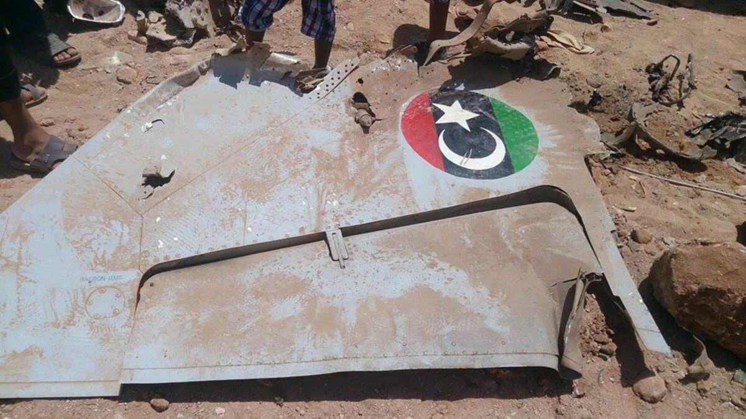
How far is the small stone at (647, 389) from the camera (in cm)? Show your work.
Endpoints: (639, 377), (662, 399)
Physical size: about 12.5 cm
Apparent size = sqrt((662 - 639)^2 + (399 - 377)^2) = 32 px
Focal length: about 530 px
Distance from the camera = focal length * physical size / apparent size = 530 * 12.5 / 32 = 207.0 cm
